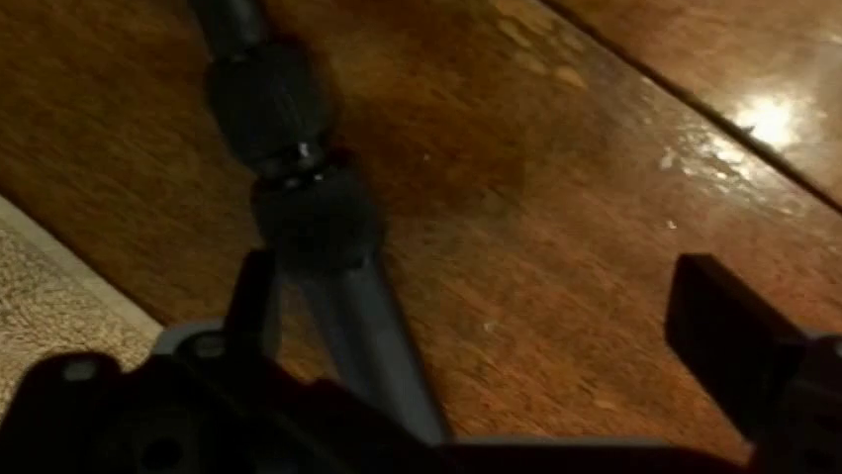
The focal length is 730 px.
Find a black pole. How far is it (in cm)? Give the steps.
Pixel: (318, 218)
Endpoints: (240, 160), (331, 118)
Size in pixels = √((331 − 240)² + (160 − 118)²) = 100 px
Real size ≈ 2.7 cm
Depth = focal length × real size ÷ size in pixels = 730 × 2.7 ÷ 100 = 19.7 cm
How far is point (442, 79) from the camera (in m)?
0.206
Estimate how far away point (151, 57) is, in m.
0.210
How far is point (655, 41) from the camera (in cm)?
20.0
